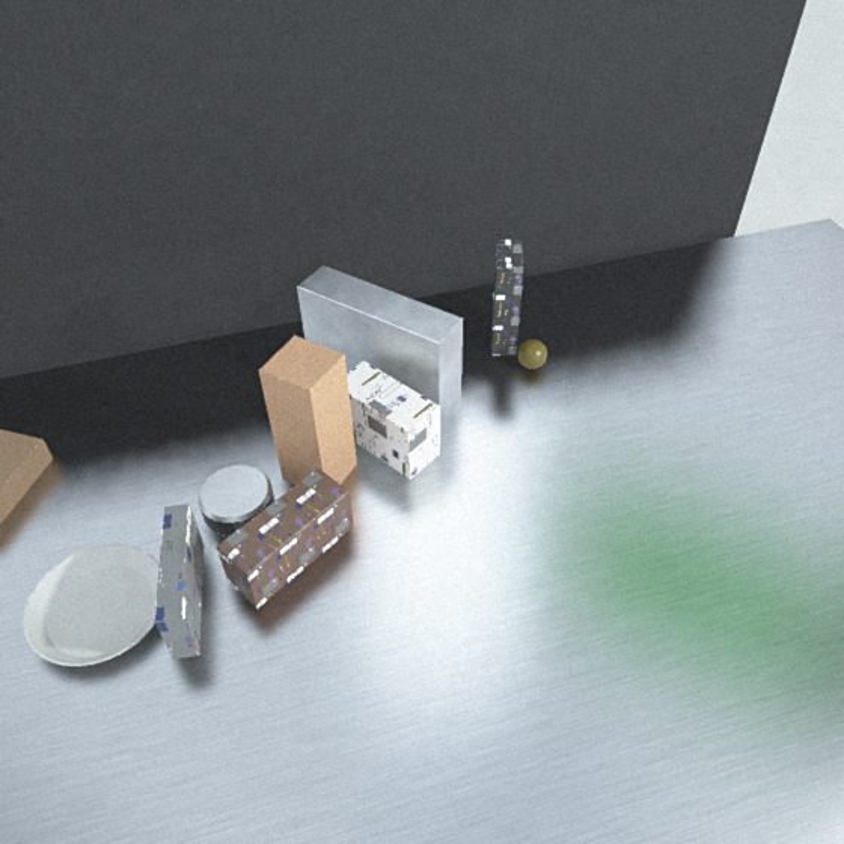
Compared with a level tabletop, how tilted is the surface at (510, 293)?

around 90°

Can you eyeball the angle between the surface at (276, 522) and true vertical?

around 90°

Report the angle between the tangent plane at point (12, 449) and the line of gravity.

around 90°

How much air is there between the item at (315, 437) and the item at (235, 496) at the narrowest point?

around 0.8 inches

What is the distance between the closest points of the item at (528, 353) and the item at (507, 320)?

around 0.3 inches

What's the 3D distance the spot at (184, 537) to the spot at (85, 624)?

around 5.7 inches

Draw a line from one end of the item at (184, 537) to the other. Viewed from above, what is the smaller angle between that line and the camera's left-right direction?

around 81°

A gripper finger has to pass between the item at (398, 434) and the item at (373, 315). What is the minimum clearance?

around 0.5 inches

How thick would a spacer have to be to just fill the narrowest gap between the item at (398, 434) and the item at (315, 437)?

around 1.0 inches

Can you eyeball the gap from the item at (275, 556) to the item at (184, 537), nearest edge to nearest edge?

around 1.1 inches

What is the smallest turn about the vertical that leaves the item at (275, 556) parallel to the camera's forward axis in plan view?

around 43°

